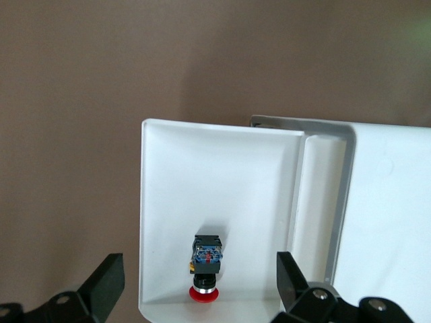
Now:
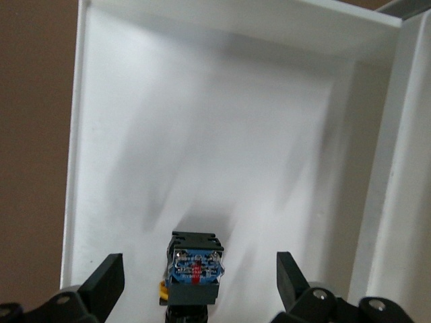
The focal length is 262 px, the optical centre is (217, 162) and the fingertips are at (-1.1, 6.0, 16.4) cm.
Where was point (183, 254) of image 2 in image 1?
[200, 248]
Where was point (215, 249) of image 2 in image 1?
[217, 245]
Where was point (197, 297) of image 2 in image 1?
[209, 269]
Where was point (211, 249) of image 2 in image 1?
[215, 245]
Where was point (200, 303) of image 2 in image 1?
[211, 272]
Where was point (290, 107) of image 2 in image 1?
[258, 165]
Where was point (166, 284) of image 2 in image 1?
[193, 263]
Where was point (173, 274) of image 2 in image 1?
[196, 258]
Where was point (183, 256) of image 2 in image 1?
[201, 249]
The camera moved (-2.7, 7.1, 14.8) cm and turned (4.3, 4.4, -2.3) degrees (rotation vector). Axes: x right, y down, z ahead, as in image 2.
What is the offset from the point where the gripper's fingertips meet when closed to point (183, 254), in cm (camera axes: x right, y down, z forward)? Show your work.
In image 1: (200, 248)
Lens distortion: small, but the point shifts too little to triangulate reliably
Estimated depth ≈ 16.8 cm
Right of the camera = (x − centre x) × depth / focal length = (183 − 217) × 16.8 / 262 = -2.2 cm
Down from the camera = (y − centre y) × depth / focal length = (254 − 162) × 16.8 / 262 = 5.9 cm
From the fingertips = (right, down, depth) − fingertips = (-2.2, 5.9, 16.8) − (-1.1, 6.0, 16.4) = (-1.1, -0.1, 0.4) cm
Would the fingertips close on that exact spot? yes
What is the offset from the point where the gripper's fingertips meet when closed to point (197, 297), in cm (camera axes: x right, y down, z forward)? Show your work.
In image 1: (209, 269)
Lens distortion: small, but the point shifts too little to triangulate reliably
Estimated depth ≈ 17.0 cm
Right of the camera = (x − centre x) × depth / focal length = (197 − 217) × 17.0 / 262 = -1.3 cm
Down from the camera = (y − centre y) × depth / focal length = (297 − 162) × 17.0 / 262 = 8.8 cm
From the fingertips = (right, down, depth) − fingertips = (-1.3, 8.8, 17.0) − (-1.1, 6.0, 16.4) = (-0.2, 2.8, 0.6) cm
Would the fingertips close on that exact spot? no
